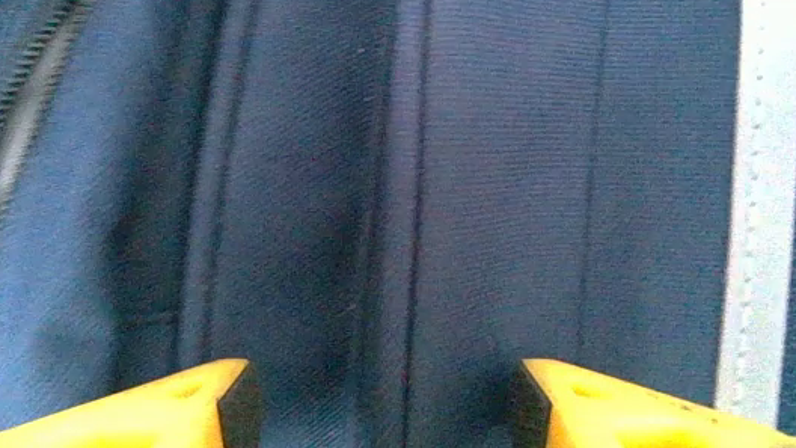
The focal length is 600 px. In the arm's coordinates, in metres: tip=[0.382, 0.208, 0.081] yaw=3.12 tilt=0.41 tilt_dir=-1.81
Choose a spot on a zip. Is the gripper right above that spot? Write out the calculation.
Zip: pixel (6, 136)
Spot straight below the gripper: (387, 389)
Gap right in the image ≈ -0.060 m
Gap up in the image ≈ 0.040 m
Image right, in the arm's axes = (cos(yaw), sin(yaw)) = (cos(3.12), sin(3.12)) = (-1.000, 0.022)
Image up, in the arm's axes = (-sin(yaw), cos(yaw)) = (-0.022, -1.000)
Move = gap right × image right + gap up × image up = -0.060 × (-1.000, 0.022) + 0.040 × (-0.022, -1.000) = (0.059, -0.041) m
New position = tip + move = (0.382, 0.208) + (0.059, -0.041) = (0.441, 0.167) m
Length of the move = √(0.059² + (-0.041)²) = 0.072 m
Lined up (within 0.02 m)? 0.072 ≥ 0.02, so no
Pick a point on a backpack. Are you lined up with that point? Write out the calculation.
Backpack: pixel (347, 94)
Spot straight below the gripper: (387, 389)
Gap right in the image ≈ -0.006 m
Gap up in the image ≈ 0.047 m
Image right, in the arm's axes = (cos(yaw), sin(yaw)) = (cos(3.12), sin(3.12)) = (-1.000, 0.022)
Image up, in the arm's axes = (-sin(yaw), cos(yaw)) = (-0.022, -1.000)
Move = gap right × image right + gap up × image up = -0.006 × (-1.000, 0.022) + 0.047 × (-0.022, -1.000) = (0.005, -0.047) m
New position = tip + move = (0.382, 0.208) + (0.005, -0.047) = (0.387, 0.161) m
Length of the move = √(0.005² + (-0.047)²) = 0.047 m
Lined up (within 0.02 m)? 0.047 ≥ 0.02, so no
